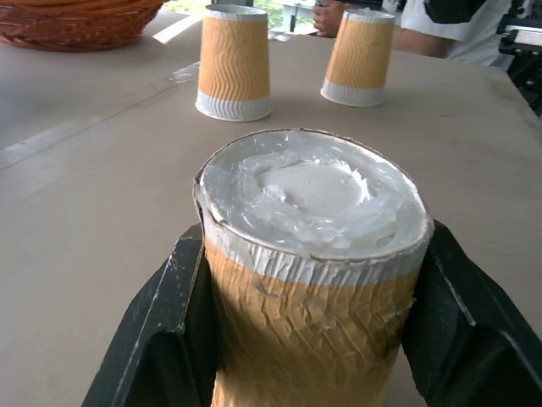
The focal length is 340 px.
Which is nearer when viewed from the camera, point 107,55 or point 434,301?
point 434,301

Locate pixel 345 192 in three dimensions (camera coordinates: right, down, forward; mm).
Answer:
(17, -2, 77)

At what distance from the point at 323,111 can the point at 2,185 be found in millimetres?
254

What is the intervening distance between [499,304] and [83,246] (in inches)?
6.24

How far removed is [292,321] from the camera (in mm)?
62

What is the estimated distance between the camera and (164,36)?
19.43 inches

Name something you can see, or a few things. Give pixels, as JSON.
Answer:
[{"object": "person", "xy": [440, 25]}]

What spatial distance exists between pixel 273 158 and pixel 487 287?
55 millimetres

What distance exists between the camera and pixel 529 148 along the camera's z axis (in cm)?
29.3

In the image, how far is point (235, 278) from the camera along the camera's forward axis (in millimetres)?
64

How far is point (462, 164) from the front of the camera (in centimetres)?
25.6

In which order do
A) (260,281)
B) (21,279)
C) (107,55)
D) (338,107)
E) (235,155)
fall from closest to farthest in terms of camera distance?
(260,281)
(235,155)
(21,279)
(338,107)
(107,55)

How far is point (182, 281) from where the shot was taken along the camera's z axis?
0.066 metres

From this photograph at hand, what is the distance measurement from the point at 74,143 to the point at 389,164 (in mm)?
224

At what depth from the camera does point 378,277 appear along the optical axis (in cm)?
6.0

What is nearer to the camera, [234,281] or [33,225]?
[234,281]

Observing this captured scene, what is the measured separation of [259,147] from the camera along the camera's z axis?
91 millimetres

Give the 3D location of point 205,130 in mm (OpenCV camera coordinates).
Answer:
(-53, -58, 266)
